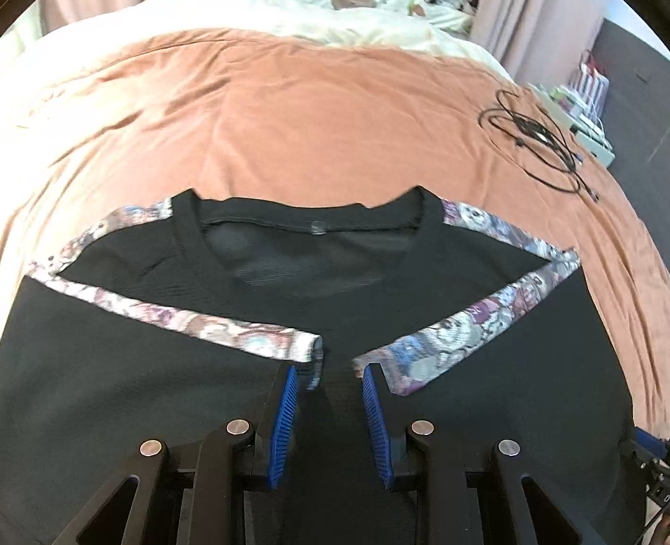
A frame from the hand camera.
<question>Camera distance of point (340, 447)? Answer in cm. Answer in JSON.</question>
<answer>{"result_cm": 12.7}</answer>
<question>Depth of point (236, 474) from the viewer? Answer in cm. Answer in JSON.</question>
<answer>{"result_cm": 5.8}</answer>
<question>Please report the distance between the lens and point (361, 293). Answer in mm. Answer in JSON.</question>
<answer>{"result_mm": 178}</answer>
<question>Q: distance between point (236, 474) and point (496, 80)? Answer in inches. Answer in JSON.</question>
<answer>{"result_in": 28.5}</answer>
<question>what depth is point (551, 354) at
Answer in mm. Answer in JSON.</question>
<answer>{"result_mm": 163}</answer>
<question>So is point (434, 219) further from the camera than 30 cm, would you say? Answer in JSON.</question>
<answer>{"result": false}</answer>
